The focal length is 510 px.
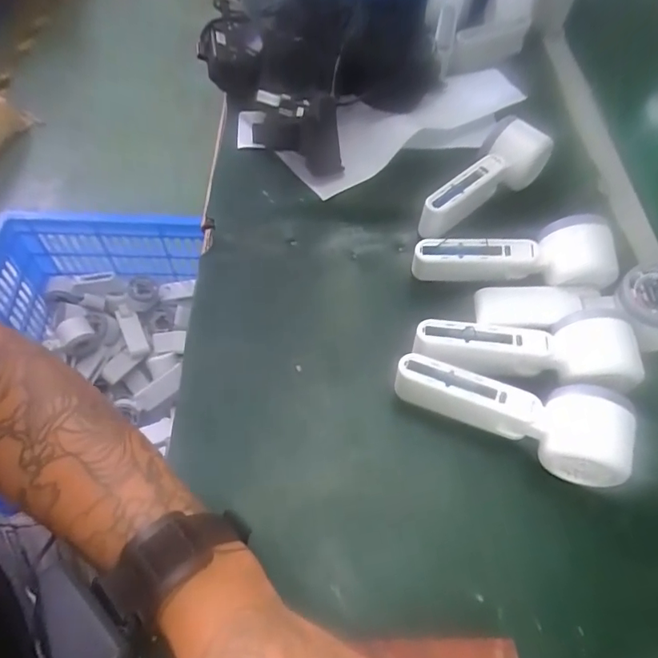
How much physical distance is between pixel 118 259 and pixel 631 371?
2.673ft

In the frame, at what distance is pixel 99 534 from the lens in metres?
0.265

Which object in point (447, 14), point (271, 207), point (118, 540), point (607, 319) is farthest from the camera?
point (447, 14)

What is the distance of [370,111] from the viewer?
0.507m

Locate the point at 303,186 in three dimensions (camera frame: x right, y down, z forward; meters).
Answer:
(-0.025, -0.139, 0.496)

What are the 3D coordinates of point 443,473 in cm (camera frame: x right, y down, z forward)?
(8.3, 10.5, 37.2)

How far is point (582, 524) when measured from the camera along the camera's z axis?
1.167 ft

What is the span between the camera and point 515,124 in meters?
0.473

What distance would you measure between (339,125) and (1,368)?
34.9cm

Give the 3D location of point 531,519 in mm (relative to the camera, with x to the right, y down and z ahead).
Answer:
(140, 133, 354)

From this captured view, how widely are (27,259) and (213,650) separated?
876 millimetres

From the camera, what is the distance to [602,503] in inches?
14.26

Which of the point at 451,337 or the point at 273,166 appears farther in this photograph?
the point at 273,166

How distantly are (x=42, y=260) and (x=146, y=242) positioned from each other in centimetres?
20.4

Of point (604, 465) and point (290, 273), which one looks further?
point (290, 273)

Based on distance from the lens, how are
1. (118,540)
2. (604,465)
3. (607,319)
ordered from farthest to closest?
(607,319), (604,465), (118,540)

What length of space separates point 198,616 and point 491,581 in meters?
0.197

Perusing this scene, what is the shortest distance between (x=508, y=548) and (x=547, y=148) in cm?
36.1

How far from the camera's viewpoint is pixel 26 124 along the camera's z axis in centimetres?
136.9

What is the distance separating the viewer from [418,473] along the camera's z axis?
0.374 meters

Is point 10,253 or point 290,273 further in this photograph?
point 10,253

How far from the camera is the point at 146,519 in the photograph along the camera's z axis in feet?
0.868

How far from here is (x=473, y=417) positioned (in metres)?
0.374
